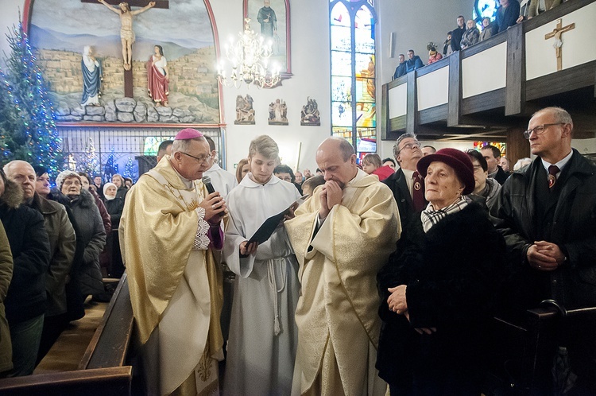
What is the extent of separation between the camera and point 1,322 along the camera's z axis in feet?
7.49

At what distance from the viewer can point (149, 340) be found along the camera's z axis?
249 centimetres

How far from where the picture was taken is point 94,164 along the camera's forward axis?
12852 millimetres

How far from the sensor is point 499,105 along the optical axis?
340 inches

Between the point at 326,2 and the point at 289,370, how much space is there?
47.8 ft

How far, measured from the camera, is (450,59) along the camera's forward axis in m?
10.3

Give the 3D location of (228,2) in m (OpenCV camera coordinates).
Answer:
(-2.41, -6.76, 13.83)

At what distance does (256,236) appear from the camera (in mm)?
2453

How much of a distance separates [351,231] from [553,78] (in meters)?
6.97

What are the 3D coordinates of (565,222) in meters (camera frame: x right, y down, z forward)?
(1.54, 0.14, 2.30)

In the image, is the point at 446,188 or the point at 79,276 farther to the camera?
the point at 79,276

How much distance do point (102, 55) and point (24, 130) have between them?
4.66 meters

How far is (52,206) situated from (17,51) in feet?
31.2

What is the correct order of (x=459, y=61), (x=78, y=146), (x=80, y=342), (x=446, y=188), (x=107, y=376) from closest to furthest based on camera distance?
(x=107, y=376) → (x=446, y=188) → (x=80, y=342) → (x=459, y=61) → (x=78, y=146)

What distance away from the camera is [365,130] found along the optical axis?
1525 centimetres

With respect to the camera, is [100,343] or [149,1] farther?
[149,1]

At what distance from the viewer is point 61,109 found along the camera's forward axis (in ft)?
42.1

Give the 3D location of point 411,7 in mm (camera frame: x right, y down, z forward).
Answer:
(4350, -7311, 15320)

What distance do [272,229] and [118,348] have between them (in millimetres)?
1058

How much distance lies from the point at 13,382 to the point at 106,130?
13167mm

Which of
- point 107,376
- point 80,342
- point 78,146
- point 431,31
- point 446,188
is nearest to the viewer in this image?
point 107,376

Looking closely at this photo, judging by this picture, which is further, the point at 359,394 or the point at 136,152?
the point at 136,152

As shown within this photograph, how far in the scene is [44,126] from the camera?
34.4ft
